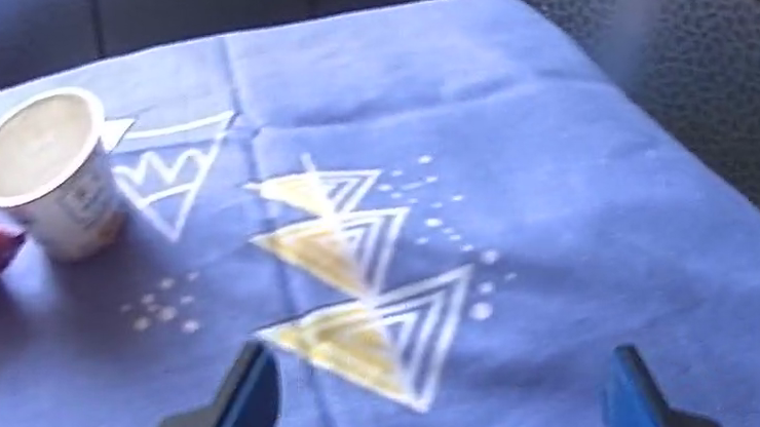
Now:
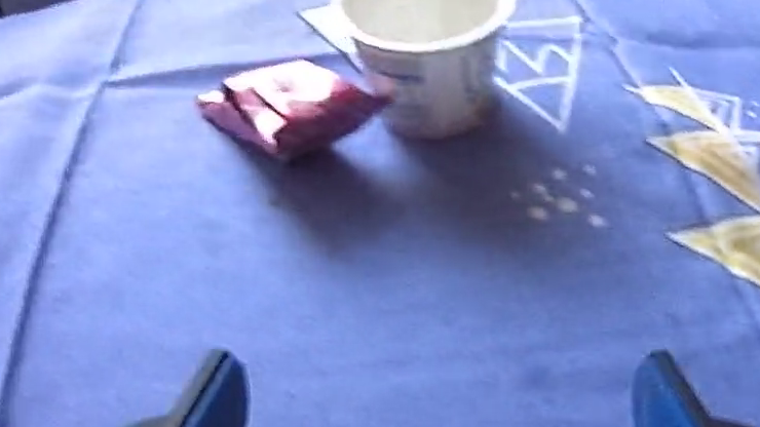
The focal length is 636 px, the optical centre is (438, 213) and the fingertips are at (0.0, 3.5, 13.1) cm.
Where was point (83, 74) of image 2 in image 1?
out of view
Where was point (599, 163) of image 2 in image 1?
[202, 269]
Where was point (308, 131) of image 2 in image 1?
out of view
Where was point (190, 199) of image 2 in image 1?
out of view
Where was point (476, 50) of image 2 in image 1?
[66, 191]
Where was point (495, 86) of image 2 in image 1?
[127, 204]
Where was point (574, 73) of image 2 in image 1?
[201, 178]
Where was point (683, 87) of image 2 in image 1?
[308, 173]
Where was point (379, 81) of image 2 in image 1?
[13, 224]
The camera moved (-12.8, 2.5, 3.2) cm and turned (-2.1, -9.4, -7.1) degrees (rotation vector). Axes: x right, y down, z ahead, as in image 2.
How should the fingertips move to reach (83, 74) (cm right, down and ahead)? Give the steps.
In image 1: out of view, so can't triangulate
Depth by eye ≈ 28.3 cm
Right of the camera ≈ -18.2 cm
Down from the camera ≈ -7.1 cm
Offset = (right, down, depth) - fingertips = (-18.2, -7.1, 28.3) - (0.0, 3.5, 13.1) = (-18.2, -10.6, 15.2) cm
Between the fingers? no
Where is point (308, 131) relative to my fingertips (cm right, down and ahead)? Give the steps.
In image 1: out of view, so can't triangulate
Depth by eye ≈ 22.6 cm
Right of the camera = (x - centre x) · depth / focal length = (308 - 438) · 22.6 / 636 = -4.6 cm
Down from the camera = (y - centre y) · depth / focal length = (131 - 213) · 22.6 / 636 = -2.9 cm
Offset = (right, down, depth) - fingertips = (-4.6, -2.9, 22.6) - (0.0, 3.5, 13.1) = (-4.6, -6.4, 9.5) cm
Between the fingers? no
